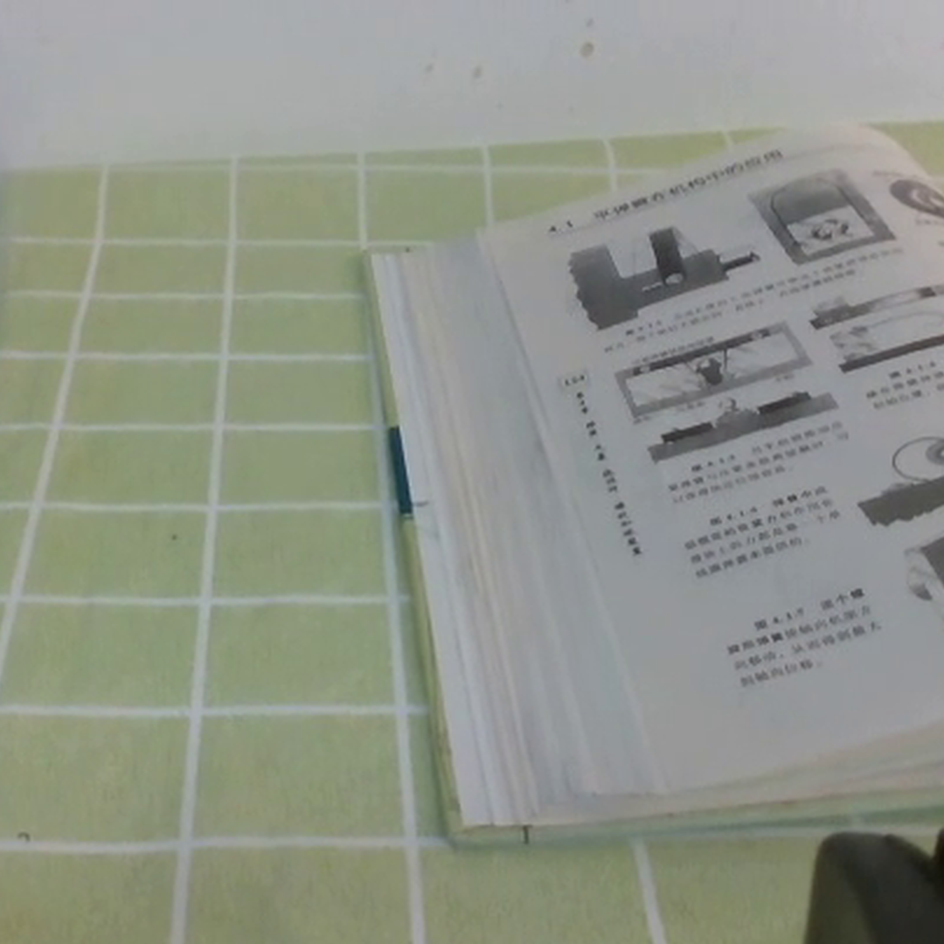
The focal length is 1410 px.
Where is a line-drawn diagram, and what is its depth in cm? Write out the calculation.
Pixel: (716, 368)
Endpoints: (625, 396), (798, 341)
Size in the image = √((798 - 625)² + (396 - 341)²) = 182 px
True size ≈ 5.4 cm
Distance = focal length × true size / size in the image = 1410 × 5.4 / 182 = 41.8 cm
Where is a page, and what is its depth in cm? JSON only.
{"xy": [835, 445], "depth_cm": 38.7}
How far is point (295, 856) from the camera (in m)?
0.322
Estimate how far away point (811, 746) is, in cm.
32.6
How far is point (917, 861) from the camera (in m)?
0.103
